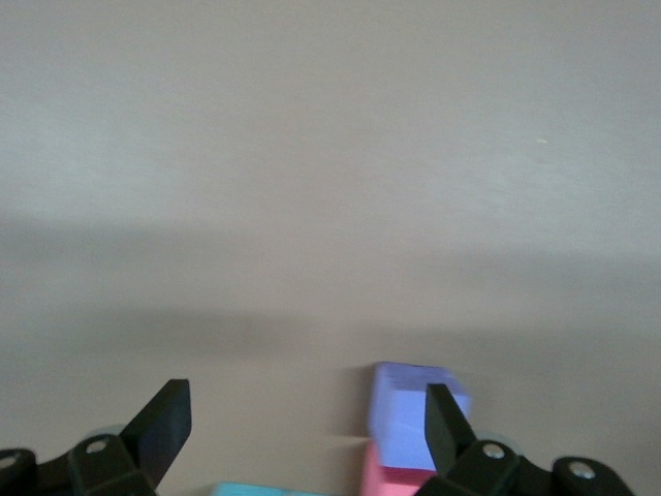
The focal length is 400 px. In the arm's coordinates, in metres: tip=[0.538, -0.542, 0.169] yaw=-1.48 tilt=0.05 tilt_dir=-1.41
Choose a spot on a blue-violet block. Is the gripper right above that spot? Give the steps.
Blue-violet block: pixel (407, 410)
Where the gripper would land: (311, 309)
Gap right in the image: about 0.069 m
Gap up in the image: about -0.067 m
Image right, in the arm's axes = (cos(yaw), sin(yaw)) = (cos(-1.48), sin(-1.48)) = (0.091, -0.996)
Image up, in the arm's axes = (-sin(yaw), cos(yaw)) = (0.996, 0.091)
Move = gap right * image right + gap up * image up = 0.069 * (0.091, -0.996) + (-0.067) * (0.996, 0.091) = (-0.060, -0.075) m
Goal = tip + move = (0.538, -0.542) + (-0.060, -0.075) = (0.478, -0.617) m
Length of the move = sqrt((-0.060)^2 + (-0.075)^2) = 0.096 m
Lined up (within 0.02 m)? 0.096 >= 0.02, so no
